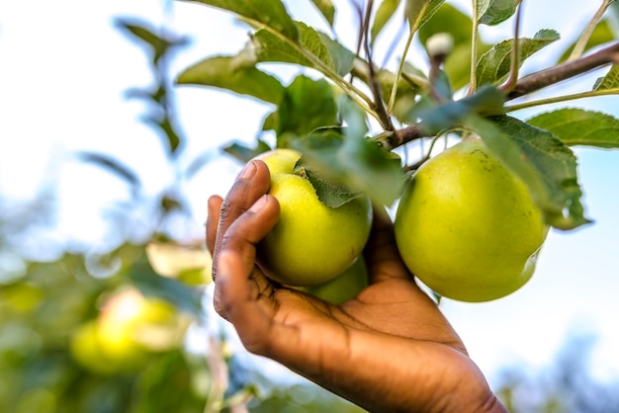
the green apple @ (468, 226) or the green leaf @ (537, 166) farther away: green apple
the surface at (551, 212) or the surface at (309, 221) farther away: surface at (309, 221)
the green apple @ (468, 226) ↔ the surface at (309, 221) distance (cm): 7.8
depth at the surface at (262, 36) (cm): 48.4
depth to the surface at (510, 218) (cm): 43.8
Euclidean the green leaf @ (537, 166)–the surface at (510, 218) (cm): 6.1
